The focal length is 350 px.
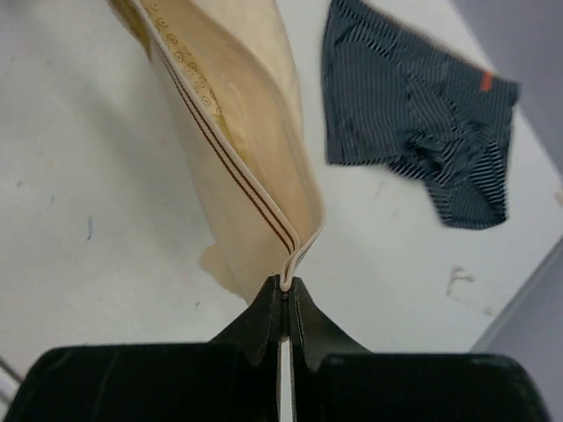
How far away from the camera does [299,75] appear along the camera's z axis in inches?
16.74

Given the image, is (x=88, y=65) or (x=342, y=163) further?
(x=342, y=163)

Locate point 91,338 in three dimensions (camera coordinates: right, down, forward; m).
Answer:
(-0.201, 0.123, 0.348)

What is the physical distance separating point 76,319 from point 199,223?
154 mm

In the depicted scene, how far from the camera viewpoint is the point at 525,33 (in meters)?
0.464

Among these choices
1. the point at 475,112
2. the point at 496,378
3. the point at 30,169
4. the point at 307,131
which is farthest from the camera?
the point at 475,112

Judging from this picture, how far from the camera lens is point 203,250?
1.259 feet

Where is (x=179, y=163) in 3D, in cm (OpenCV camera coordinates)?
(-12.0, -5.9, 37.9)

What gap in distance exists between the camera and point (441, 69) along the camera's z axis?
47.7 centimetres

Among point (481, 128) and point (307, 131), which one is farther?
point (481, 128)

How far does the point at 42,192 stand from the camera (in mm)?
340

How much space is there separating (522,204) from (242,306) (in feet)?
1.456

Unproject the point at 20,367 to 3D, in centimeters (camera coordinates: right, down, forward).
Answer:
(-25.8, 14.5, 32.9)

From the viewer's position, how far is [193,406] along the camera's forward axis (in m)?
0.030

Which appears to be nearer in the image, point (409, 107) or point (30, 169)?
point (30, 169)

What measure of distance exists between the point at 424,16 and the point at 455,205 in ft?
0.885

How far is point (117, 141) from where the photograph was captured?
0.361 meters

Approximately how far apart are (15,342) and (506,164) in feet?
2.104

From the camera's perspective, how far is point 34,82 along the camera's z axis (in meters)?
0.341

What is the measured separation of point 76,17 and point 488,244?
586mm

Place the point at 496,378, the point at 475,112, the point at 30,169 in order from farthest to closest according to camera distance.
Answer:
the point at 475,112 > the point at 30,169 > the point at 496,378

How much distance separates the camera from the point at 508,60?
50.0cm

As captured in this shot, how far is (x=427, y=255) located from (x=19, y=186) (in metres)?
0.478
